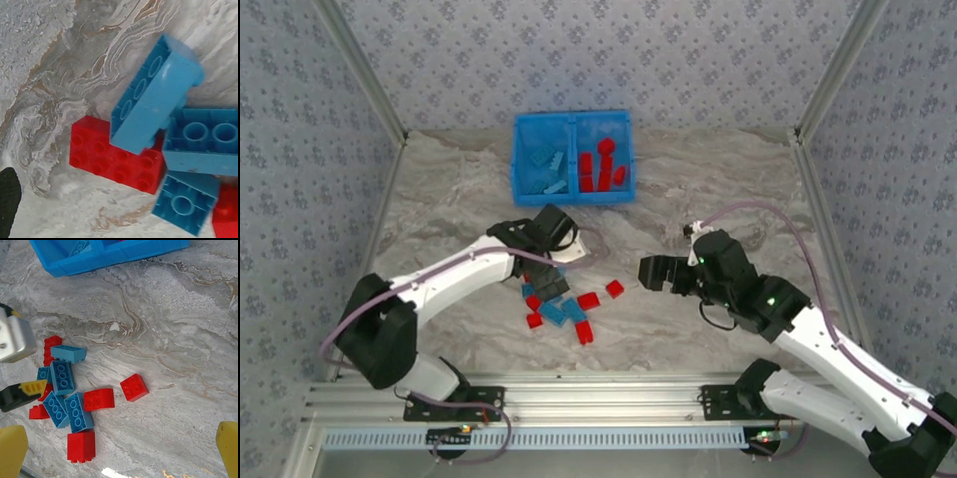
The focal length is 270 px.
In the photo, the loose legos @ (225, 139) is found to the right of the gripper.
